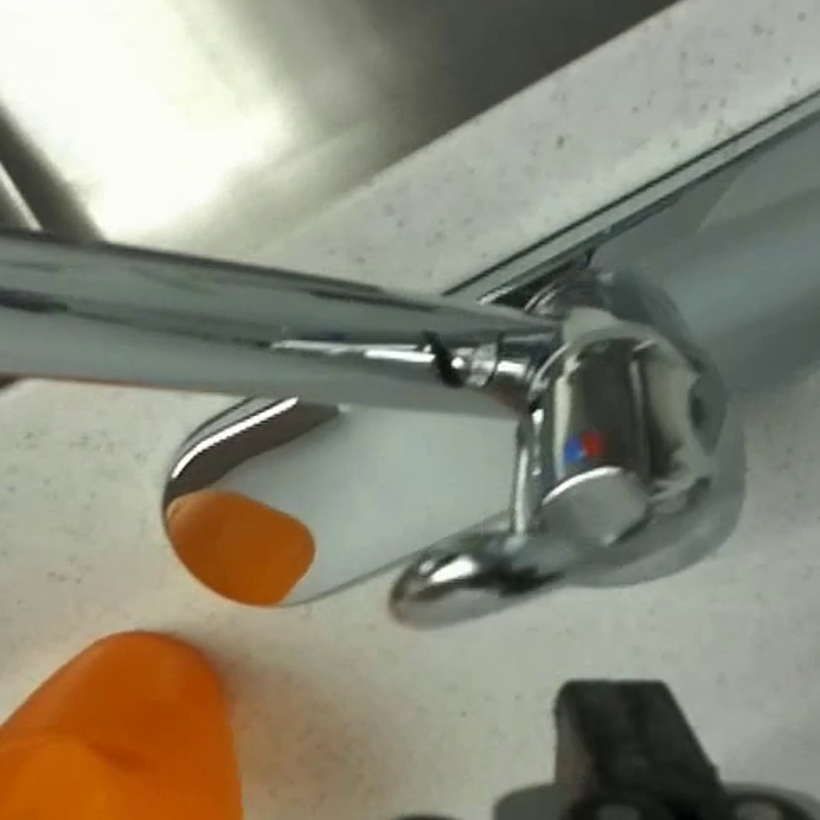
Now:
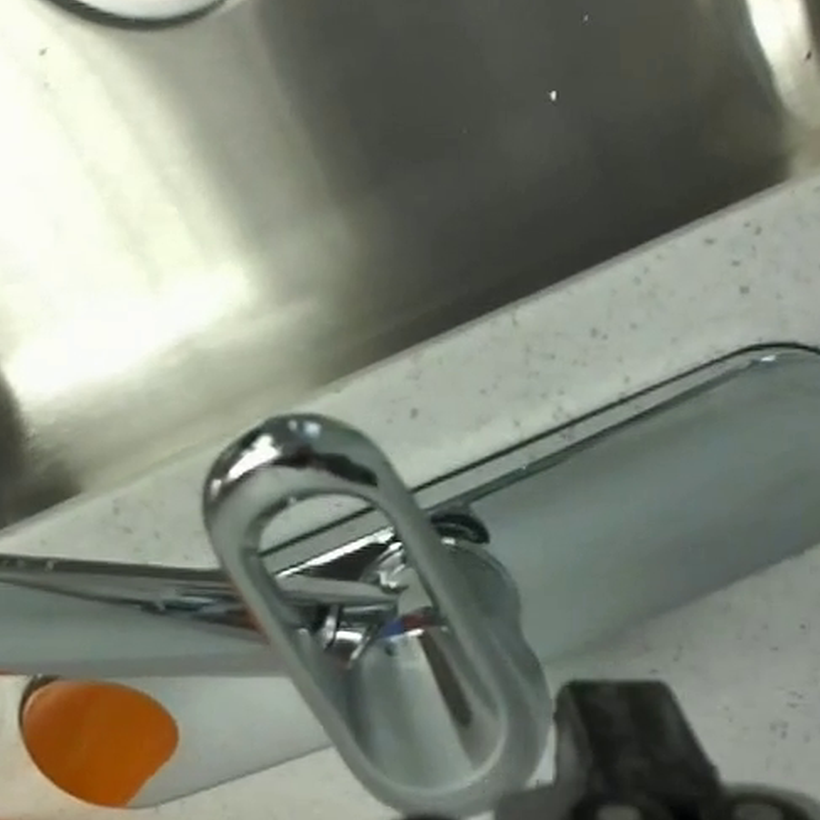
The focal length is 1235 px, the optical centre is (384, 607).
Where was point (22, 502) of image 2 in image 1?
hidden
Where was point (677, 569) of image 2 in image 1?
out of view
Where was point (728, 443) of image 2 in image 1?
out of view
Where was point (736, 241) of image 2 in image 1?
out of view
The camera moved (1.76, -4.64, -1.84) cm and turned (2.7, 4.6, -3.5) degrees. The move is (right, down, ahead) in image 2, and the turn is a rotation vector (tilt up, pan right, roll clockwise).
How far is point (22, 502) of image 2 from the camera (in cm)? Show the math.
Same point in image 1: hidden, so can't triangulate
Depth ≈ 46.1 cm
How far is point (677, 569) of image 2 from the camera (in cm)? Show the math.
Same point in image 1: out of view, so can't triangulate
Depth ≈ 34.1 cm
